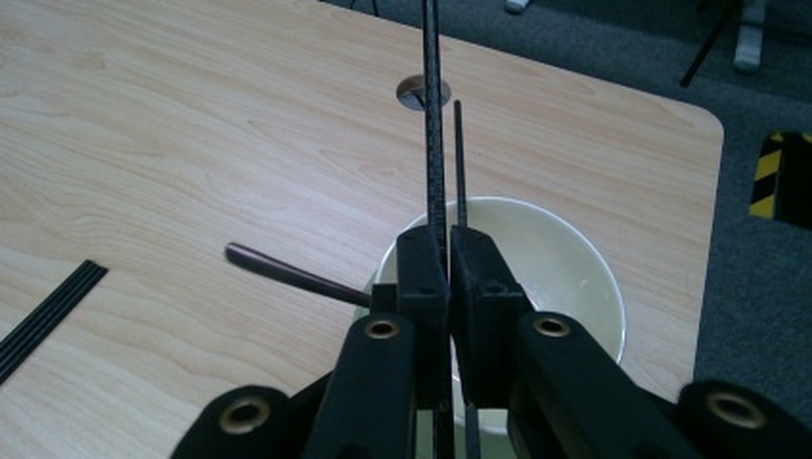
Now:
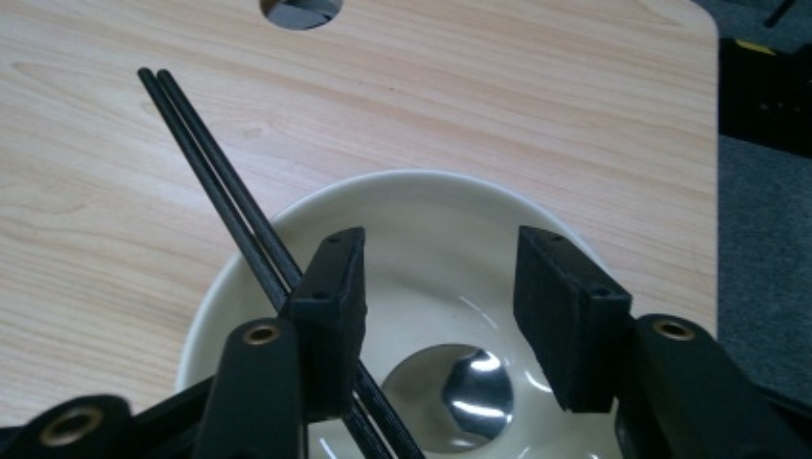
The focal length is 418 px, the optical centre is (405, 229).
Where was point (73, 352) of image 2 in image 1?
[277, 290]
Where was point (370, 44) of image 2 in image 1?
[467, 124]
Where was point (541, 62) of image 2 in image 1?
[585, 144]
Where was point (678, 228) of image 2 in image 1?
[677, 264]
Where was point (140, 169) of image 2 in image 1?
[318, 189]
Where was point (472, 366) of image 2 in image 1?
hidden
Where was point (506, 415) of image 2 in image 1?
hidden
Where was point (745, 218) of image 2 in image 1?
[810, 309]
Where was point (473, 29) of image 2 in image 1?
[539, 119]
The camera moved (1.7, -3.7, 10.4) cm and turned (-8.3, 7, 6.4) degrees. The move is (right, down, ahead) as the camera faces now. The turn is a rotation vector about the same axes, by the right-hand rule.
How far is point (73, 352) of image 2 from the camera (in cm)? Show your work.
Match in image 1: (277, 290)
Lens distortion: small
With the camera's turn undone = (277, 290) rotated by (8.3, -7, -6.4) degrees = (225, 248)
Disparity in x = 225 − 73 = 152 px
Pixels from centre = 225 − 405 = -180 px
Depth = (focal length × move right − pixels from centre × move ahead) ÷ disparity = (418 × 1.7 − (-180) × 10.4) ÷ 152 = (710.6 − (-1872)) ÷ 152 = 2582.6 ÷ 152 = 17.0 cm
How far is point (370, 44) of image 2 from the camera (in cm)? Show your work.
Match in image 1: (467, 124)
Lens distortion: small
With the camera's turn undone = (467, 124) rotated by (8.3, -7, -6.4) degrees = (401, 54)
Disparity in x = 401 − 370 = 31 px
Pixels from centre = 401 − 405 = -4 px
Depth = (focal length × move right − pixels from centre × move ahead) ÷ disparity = (418 × 1.7 − (-4) × 10.4) ÷ 31 = (710.6 − (-41.6)) ÷ 31 = 752.2 ÷ 31 = 24.3 cm
